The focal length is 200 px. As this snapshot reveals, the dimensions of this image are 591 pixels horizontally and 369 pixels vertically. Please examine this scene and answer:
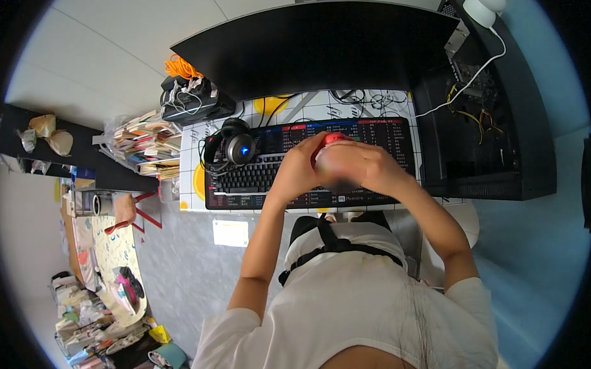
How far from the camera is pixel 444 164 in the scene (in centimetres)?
42.7

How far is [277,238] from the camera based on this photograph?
361 millimetres

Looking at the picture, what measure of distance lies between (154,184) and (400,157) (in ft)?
6.98

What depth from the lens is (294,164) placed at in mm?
315

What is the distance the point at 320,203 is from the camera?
63.2cm

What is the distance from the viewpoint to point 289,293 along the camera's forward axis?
253mm

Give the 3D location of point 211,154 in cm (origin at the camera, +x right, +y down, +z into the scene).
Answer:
(-31.0, -10.9, 67.8)

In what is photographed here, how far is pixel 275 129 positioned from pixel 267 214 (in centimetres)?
41.0

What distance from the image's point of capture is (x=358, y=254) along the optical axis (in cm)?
34.5

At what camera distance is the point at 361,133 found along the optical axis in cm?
60.1

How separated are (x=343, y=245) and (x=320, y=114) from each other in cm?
44.5

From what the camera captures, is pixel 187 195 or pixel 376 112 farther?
pixel 187 195

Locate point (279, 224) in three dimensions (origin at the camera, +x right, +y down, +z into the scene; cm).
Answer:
(-2.9, 7.2, 35.1)

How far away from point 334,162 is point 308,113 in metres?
0.40

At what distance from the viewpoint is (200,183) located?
73.3 centimetres

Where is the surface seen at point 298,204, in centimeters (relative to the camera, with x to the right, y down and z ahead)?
(1.1, 6.4, 64.5)

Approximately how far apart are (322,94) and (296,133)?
0.17 m

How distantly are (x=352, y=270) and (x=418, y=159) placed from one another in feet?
1.50

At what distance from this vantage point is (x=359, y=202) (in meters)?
0.60
